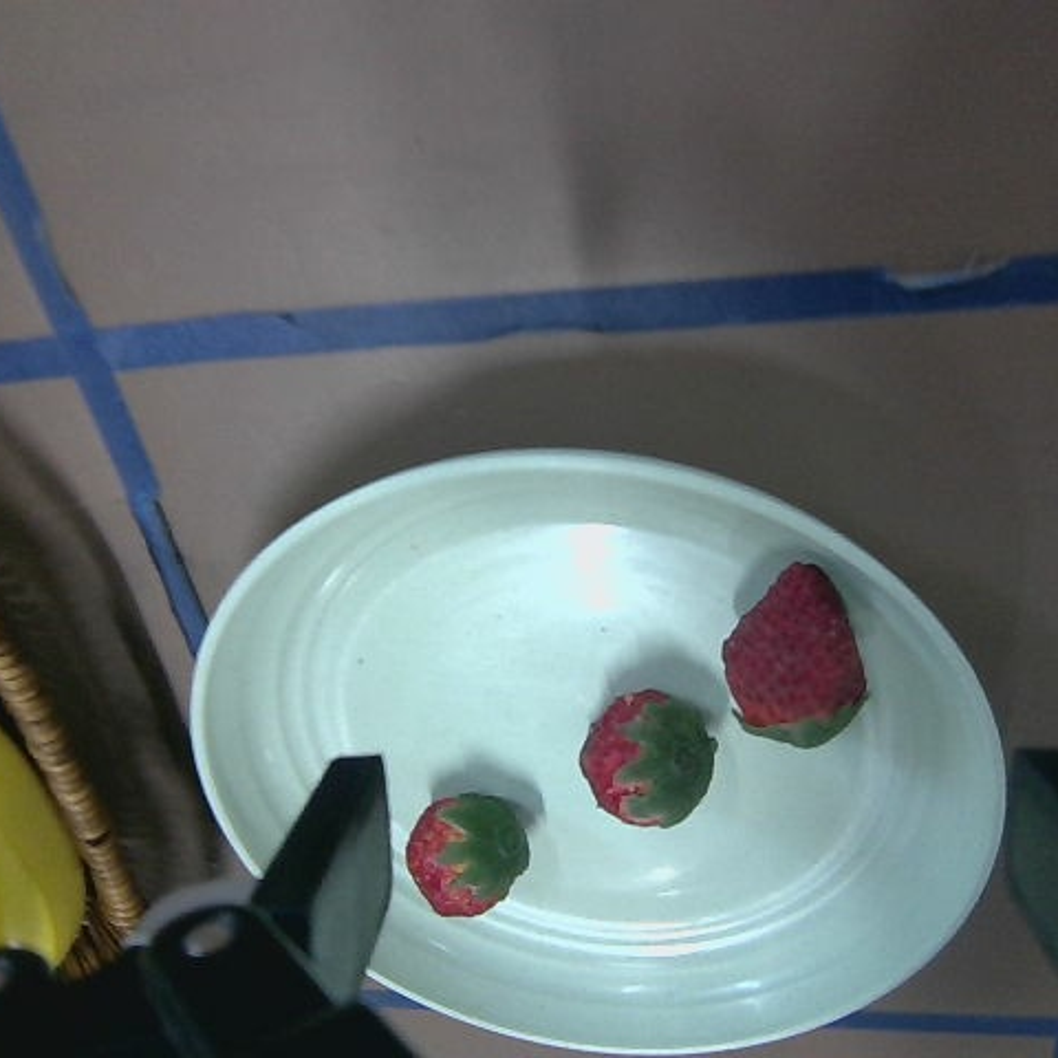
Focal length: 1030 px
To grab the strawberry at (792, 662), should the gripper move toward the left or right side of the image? right
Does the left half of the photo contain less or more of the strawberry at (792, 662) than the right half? less
